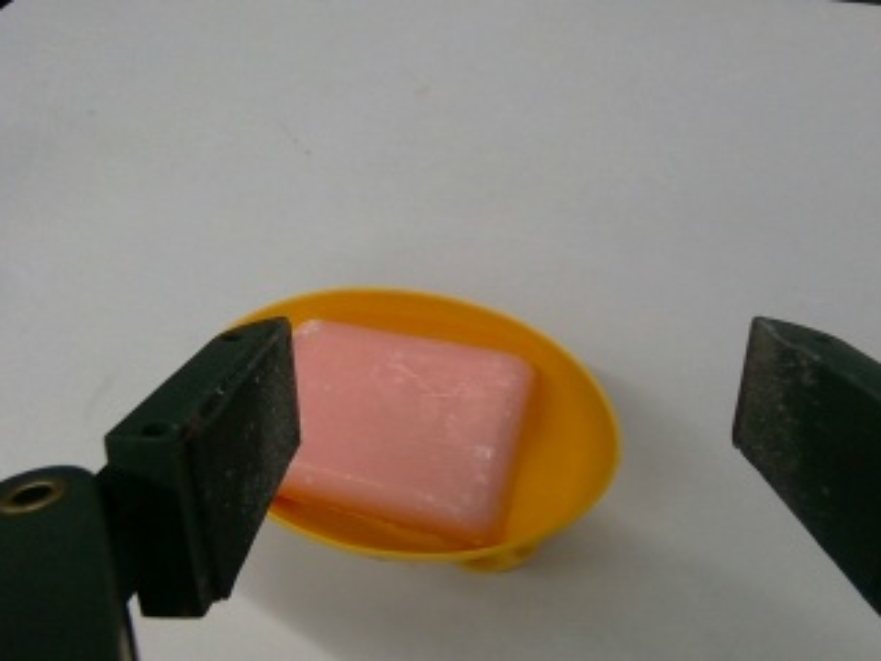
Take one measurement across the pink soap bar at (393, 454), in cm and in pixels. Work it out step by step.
True span ≈ 5.2 cm
Opposite edges: (381, 519), (417, 338)
Span in pixels = sqrt((417 - 381)^2 + (519 - 338)^2) = 185 px
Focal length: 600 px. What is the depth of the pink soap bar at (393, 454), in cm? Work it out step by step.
Distance from the camera = focal length * true span / span in pixels = 600 * 5.2 / 185 = 16.9 cm
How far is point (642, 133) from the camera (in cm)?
28.2
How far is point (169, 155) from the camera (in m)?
0.327
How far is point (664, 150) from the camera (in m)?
0.275
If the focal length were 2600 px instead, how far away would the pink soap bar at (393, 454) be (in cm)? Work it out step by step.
Distance from the camera = focal length * true span / span in pixels = 2600 * 5.2 / 185 = 73.1 cm
